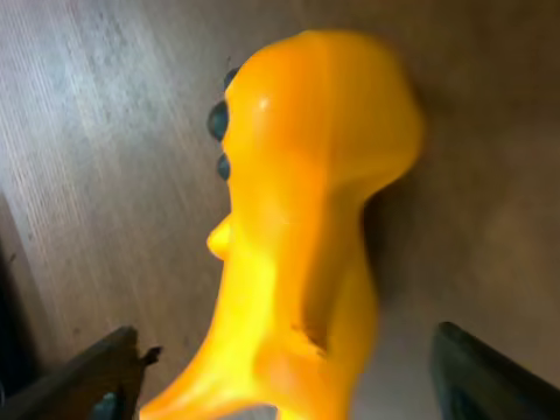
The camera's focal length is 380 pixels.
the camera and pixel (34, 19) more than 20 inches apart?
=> No.
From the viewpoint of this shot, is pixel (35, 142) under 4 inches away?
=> No.
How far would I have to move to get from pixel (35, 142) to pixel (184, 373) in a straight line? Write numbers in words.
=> Seven inches.
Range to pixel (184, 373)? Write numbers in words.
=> Five inches.
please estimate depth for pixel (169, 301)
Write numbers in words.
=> Eight inches.
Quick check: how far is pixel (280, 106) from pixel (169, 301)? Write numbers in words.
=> Five inches.
